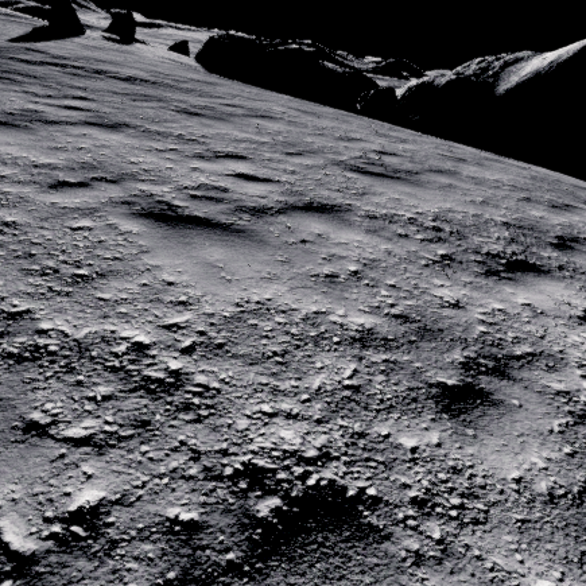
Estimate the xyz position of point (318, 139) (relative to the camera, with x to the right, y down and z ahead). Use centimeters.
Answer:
(45, -304, 900)

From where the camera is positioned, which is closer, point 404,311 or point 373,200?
point 404,311

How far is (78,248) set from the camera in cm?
322

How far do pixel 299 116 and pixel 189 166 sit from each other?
637cm

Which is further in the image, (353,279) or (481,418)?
(353,279)

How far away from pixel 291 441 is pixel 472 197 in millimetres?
6155

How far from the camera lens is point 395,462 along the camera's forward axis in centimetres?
206

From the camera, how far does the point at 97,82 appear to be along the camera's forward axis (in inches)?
402

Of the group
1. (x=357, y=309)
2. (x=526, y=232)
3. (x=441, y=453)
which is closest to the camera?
(x=441, y=453)

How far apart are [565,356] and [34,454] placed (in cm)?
344

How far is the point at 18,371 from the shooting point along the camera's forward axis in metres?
2.00

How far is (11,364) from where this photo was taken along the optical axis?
2.03 metres

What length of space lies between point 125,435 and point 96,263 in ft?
5.52

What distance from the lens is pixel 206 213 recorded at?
172 inches

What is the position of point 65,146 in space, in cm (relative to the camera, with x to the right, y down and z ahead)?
(-300, -192, 548)

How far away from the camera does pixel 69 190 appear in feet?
13.8

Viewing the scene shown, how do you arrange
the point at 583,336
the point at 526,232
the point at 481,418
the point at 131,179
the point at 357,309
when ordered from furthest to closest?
the point at 526,232
the point at 131,179
the point at 583,336
the point at 357,309
the point at 481,418

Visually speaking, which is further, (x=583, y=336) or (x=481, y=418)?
(x=583, y=336)

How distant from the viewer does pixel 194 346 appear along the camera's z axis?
2.48 m

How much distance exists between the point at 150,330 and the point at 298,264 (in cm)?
159

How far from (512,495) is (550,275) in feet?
11.2

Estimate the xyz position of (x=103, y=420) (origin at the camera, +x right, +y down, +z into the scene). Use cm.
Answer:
(-88, 59, 186)

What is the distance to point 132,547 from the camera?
55.9 inches
